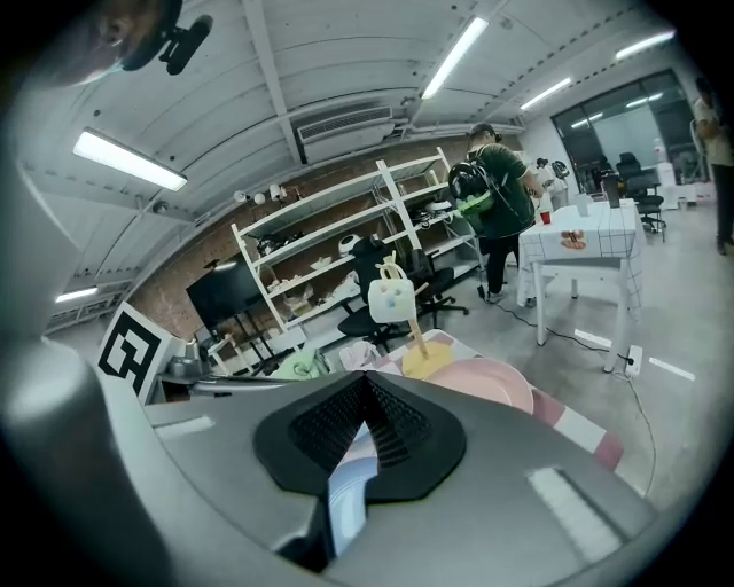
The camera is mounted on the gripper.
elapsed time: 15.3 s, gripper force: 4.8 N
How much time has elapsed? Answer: 15.3 s
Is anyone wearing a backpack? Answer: Yes, a person in a dark shirt has one on.
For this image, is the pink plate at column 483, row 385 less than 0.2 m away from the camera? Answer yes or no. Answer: no
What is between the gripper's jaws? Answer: It isn't clear; something pale blue shows in the gap.
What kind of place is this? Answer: An indoor workshop or lab
